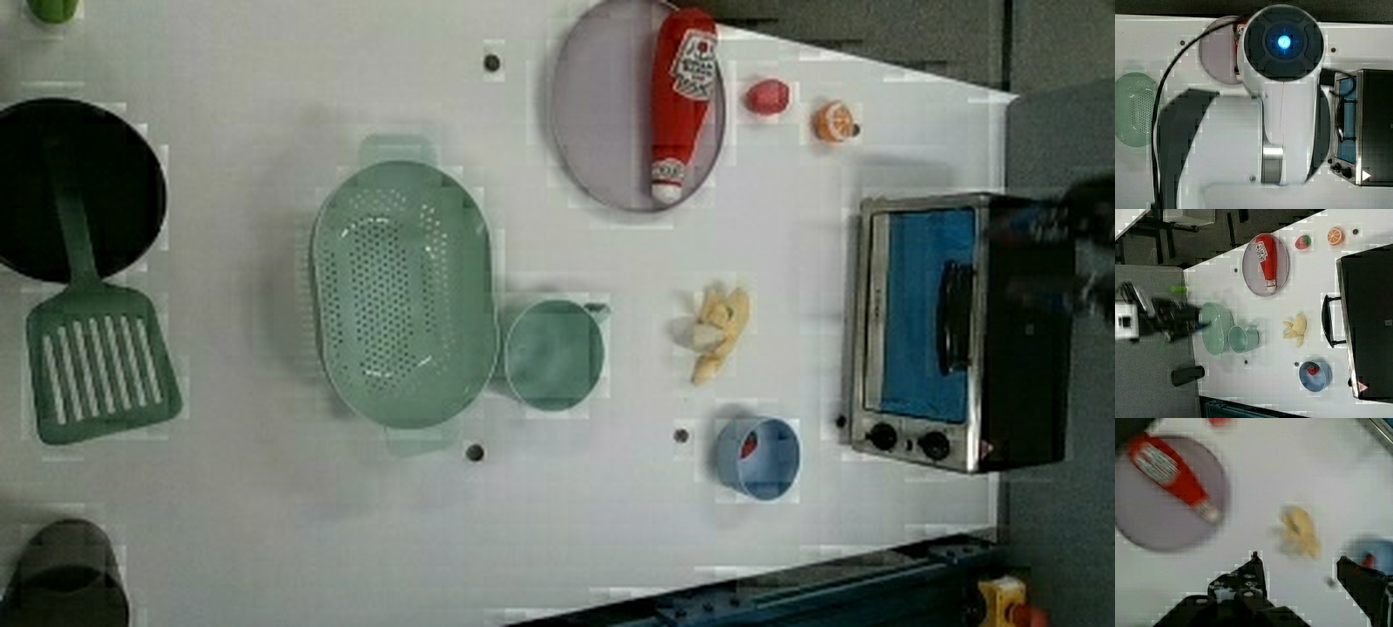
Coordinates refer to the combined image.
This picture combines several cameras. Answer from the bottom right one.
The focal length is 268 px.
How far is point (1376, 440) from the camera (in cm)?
58.7
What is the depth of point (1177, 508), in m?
0.549
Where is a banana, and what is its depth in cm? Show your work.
Pixel: (1300, 532)
Edges: (1290, 508), (1306, 555)
Size in the image = √((1306 - 1290)² + (555 - 508)²) = 50 px
Real size ≈ 10.5 cm
Depth = focal length · real size / size in the image = 268 · 10.5 / 50 = 56.3 cm
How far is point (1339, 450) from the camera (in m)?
0.578
